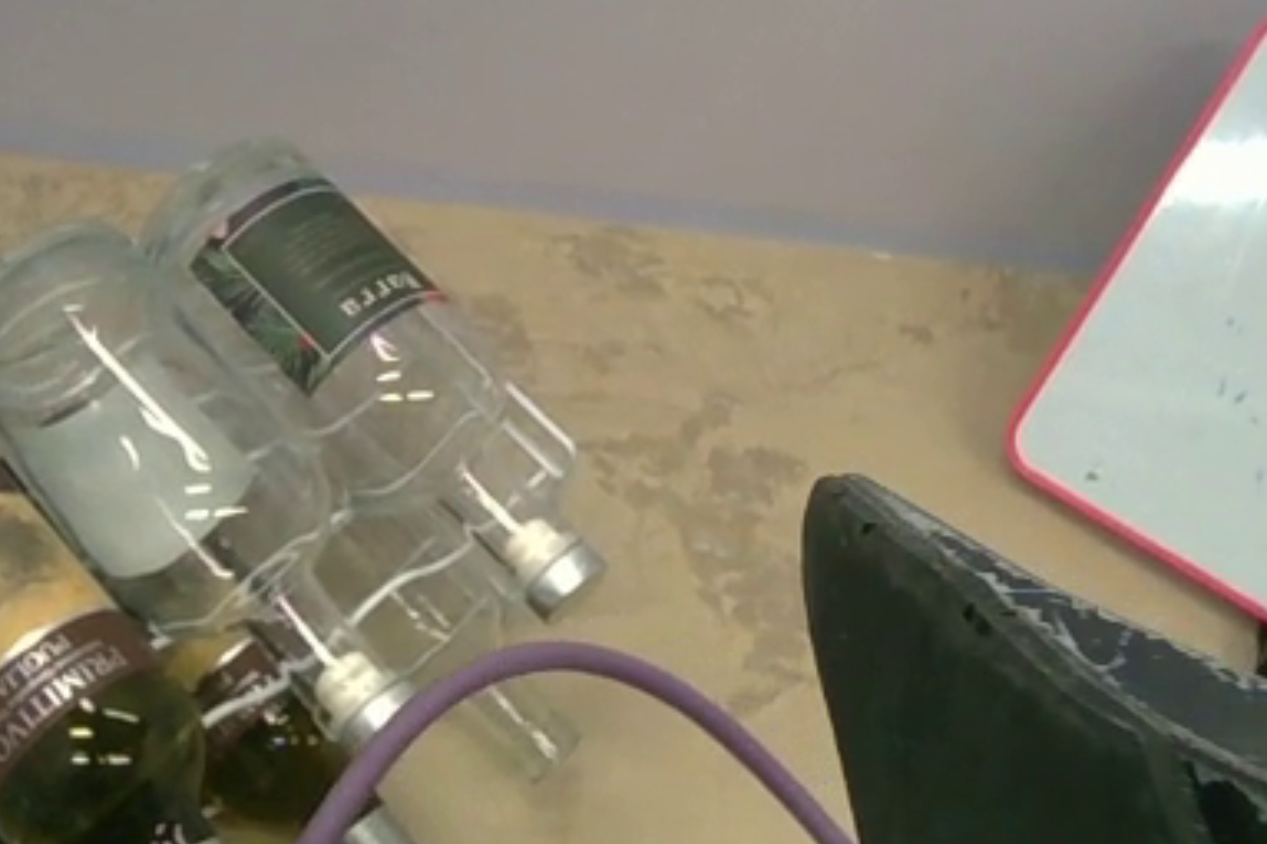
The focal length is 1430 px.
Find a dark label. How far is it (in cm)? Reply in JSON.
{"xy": [305, 269], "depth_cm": 57.0}
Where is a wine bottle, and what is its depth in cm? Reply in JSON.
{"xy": [276, 759], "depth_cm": 56.6}
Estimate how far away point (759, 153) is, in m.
0.891
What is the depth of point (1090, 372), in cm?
79.8
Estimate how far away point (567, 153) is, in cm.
88.5
